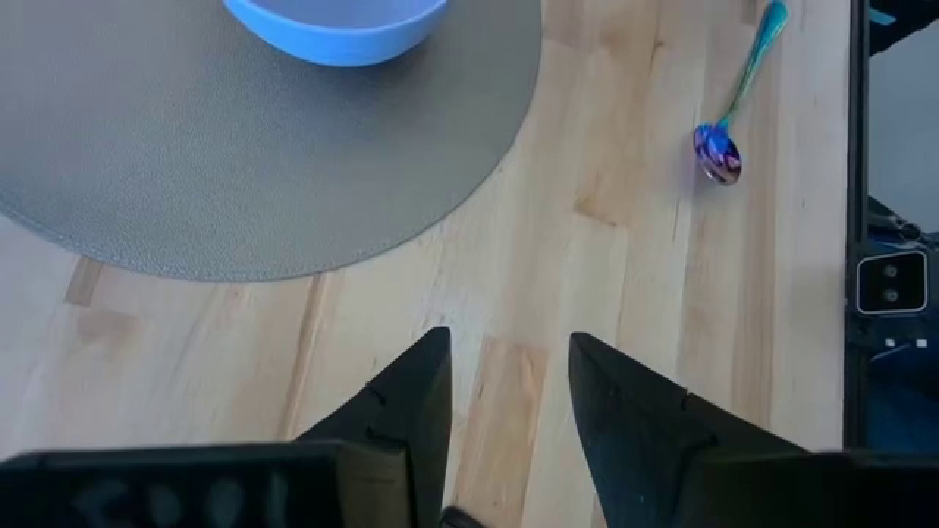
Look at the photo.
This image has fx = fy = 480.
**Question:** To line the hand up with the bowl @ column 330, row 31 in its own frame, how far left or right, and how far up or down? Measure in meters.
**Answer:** left: 0.076 m / up: 0.084 m

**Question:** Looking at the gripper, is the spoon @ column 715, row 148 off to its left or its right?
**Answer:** right

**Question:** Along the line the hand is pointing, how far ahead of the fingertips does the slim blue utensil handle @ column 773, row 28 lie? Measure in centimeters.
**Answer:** 33.7 cm

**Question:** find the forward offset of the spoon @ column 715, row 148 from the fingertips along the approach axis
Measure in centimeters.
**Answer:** 24.6 cm

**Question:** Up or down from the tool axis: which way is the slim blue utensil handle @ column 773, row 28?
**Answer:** up

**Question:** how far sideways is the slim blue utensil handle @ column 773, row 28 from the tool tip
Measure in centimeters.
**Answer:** right: 23.7 cm

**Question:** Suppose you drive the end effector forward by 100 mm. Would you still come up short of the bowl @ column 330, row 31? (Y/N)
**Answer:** Y

